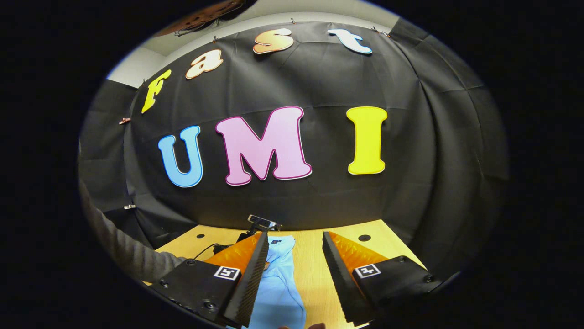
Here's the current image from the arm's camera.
Question: How far from the camera would you say the surface at (357, 145) is? [metres] No need to be exact.
Answer: Approx. 0.51 m

Question: Taking depth into account, what's the distance between the surface at (416, 179) and the surface at (357, 145)? [metres] No need to be exact.
Answer: Approx. 0.38 m

Question: Estimate, in the real 3D scene, the distance from the surface at (242, 119) to the surface at (281, 160). [metres] No need to be exact.
Answer: Approx. 0.24 m

Question: Between the surface at (295, 209) and the surface at (242, 119), what's closest to the camera?
Answer: The surface at (242, 119)

Question: How far does the surface at (205, 75) lie from the point of view of this shot? [metres] No need to be exact.
Answer: Approx. 0.49 m

Question: please estimate depth for the surface at (318, 90)
[metres] No need to be exact.
Answer: Approx. 0.48 m

Question: How far is the surface at (295, 209) to the surface at (318, 90)? [metres] No need to be exact.
Answer: Approx. 0.56 m

Question: the depth at the surface at (281, 160)? [metres] No need to be exact.
Answer: Approx. 0.54 m

